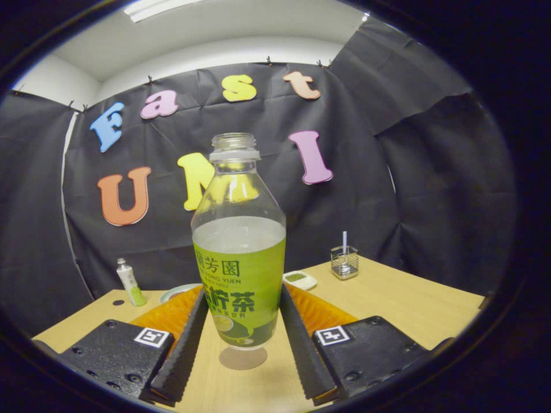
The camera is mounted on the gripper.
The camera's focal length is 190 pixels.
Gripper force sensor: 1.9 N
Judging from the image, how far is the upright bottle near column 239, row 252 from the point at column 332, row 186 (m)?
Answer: Around 0.832 meters
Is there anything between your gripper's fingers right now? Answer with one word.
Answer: Yes
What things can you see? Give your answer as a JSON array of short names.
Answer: ["large bottle with green label", "small bottle", "small dark holder", "wooden table", "colourful letters", "black cloth", "gripper fingers"]
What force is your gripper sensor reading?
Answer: My gripper force sensor reads 1.9 N.
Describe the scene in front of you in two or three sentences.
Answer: An open clear bottle with a green label stands upright between my two gripper fingers, above a light wooden table. Further back on the table are a smaller bottle and a small dark holder with something sticking out of it. Behind them hangs black cloth with colourful letters reading "Fast UMI".
